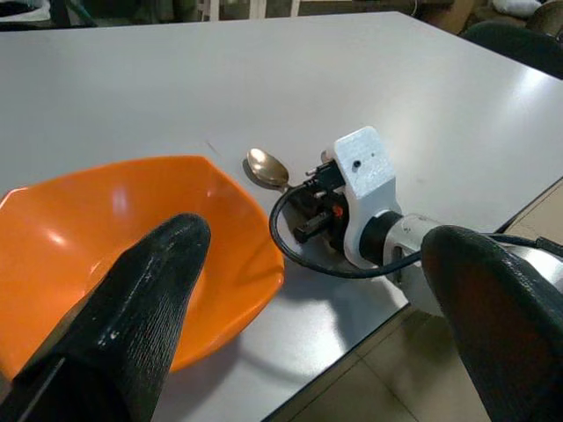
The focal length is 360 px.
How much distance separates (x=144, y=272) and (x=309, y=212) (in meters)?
0.282

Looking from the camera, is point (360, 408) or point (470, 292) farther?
point (360, 408)

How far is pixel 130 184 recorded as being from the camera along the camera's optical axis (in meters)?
0.297

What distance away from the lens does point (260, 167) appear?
1.326 ft

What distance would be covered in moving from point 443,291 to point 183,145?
380 mm

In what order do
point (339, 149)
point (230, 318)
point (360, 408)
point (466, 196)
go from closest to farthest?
point (230, 318), point (339, 149), point (466, 196), point (360, 408)

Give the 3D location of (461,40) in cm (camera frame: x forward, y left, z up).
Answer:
(94.6, -46.8, 45.0)

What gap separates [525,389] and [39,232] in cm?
29.2

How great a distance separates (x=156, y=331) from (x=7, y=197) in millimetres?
248

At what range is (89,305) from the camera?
0.063 meters

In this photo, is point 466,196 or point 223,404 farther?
point 466,196

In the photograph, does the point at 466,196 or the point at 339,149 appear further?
the point at 466,196

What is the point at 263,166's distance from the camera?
0.406 metres

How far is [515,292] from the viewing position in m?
0.069

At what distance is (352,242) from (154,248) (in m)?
0.227

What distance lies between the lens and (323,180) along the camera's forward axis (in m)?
0.267

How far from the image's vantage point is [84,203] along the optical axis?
0.280m

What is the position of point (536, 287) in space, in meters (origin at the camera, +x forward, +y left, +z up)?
(0.069, -0.048, -0.015)

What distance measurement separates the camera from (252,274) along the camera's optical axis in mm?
251

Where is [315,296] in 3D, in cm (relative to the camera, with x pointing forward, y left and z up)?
(29.8, -2.5, -7.2)

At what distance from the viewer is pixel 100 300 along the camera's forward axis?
0.207ft

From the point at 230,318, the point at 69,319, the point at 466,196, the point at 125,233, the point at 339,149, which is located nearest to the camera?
the point at 69,319
